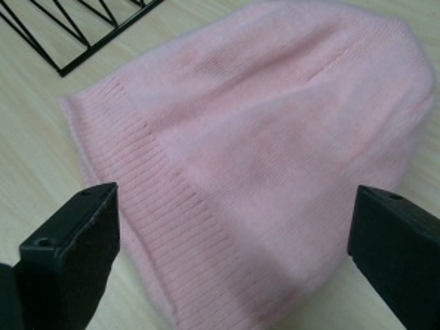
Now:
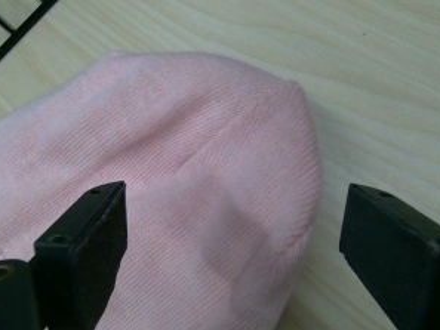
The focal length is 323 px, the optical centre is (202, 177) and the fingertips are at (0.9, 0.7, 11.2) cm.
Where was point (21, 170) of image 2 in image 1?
[177, 78]
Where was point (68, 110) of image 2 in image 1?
[228, 31]
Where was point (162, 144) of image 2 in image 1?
[295, 62]
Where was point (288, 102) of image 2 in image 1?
[397, 27]
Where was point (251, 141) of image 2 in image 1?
[371, 56]
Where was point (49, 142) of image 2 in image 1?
[207, 56]
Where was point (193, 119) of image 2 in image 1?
[323, 43]
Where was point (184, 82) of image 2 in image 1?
[322, 14]
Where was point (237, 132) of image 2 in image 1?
[361, 50]
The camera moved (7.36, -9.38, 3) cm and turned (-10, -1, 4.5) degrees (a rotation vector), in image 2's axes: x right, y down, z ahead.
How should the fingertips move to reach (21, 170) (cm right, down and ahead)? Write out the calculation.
Match in image 1: (177, 78)
Lens distortion: small
Without the rotation = (177, 78) rotated by (10, 1, -4.5) degrees = (171, 15)
Shift in y = 15 − 170 = -155 px
Pixels from centre = 15 − 177 = -162 px
Depth = (focal length × move down − pixels from centre × move ahead) ÷ shift = (323 × (-9.38) − (-162) × 3) ÷ (-155) = (-3029.74 − (-486)) ÷ (-155) = -2543.74 ÷ (-155) = 16.4 cm
Right of the camera = (x − centre x) × depth ÷ focal length = (21 − 202) × 16.4 ÷ 323 = -9.2 cm
Down from the camera = (y − centre y) × depth ÷ focal length = (170 − 177) × 16.4 ÷ 323 = -0.4 cm
Offset = (right, down, depth) − fingertips = (-9.2, -0.4, 16.4) − (0.9, 0.7, 11.2) = (-10.1, -1.1, 5.2) cm
If I closed now, would that point be between the fingertips? no
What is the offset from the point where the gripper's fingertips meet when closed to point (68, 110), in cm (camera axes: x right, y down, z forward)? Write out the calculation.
Match in image 1: (228, 31)
Lens distortion: small
Without the rotation = (228, 31) rotated by (10, 1, -4.5) degrees = (222, -46)
Shift in y = -46 − 110 = -156 px
Pixels from centre = -46 − 177 = -223 px
Depth = (focal length × move down − pixels from centre × move ahead) ÷ shift = (323 × (-9.38) − (-223) × 3) ÷ (-156) = (-3029.74 − (-669)) ÷ (-156) = -2360.74 ÷ (-156) = 15.1 cm
Right of the camera = (x − centre x) × depth ÷ focal length = (68 − 202) × 15.1 ÷ 323 = -6.3 cm
Down from the camera = (y − centre y) × depth ÷ focal length = (110 − 177) × 15.1 ÷ 323 = -3.1 cm
Offset = (right, down, depth) − fingertips = (-6.3, -3.1, 15.1) − (0.9, 0.7, 11.2) = (-7.2, -3.8, 3.9) cm
If I closed now, would that point be between the fingertips? no
